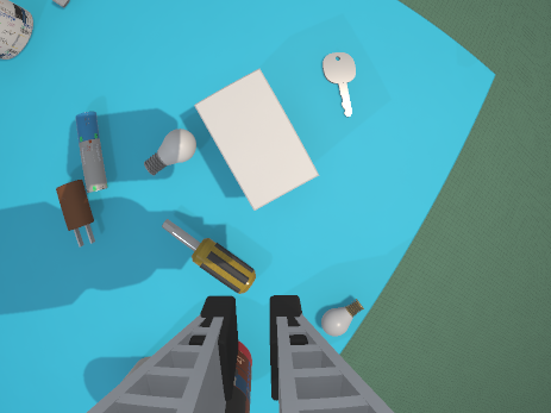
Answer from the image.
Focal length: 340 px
- How far is the bulb at pixel column 171, row 150 beyond where the jaws currently end, along the gripper axis? (in inches) No need to be exact.
= 6
- hmm, the key at pixel column 340, row 75... left of my hand or right?
= right
- The battery at pixel column 91, row 151 sideways from the fingers: how far? (in inches) No need to be exact.
= 5 left
- What move in the gripper's own frame would carry the fingertips to the charger at pixel column 76, row 208? (in inches) No need to be exact.
= 6 left, 1 up, 6 forward
- Of the bulb at pixel column 339, row 318 and the box at pixel column 256, row 139, which do my fingertips lie closer to?
= box
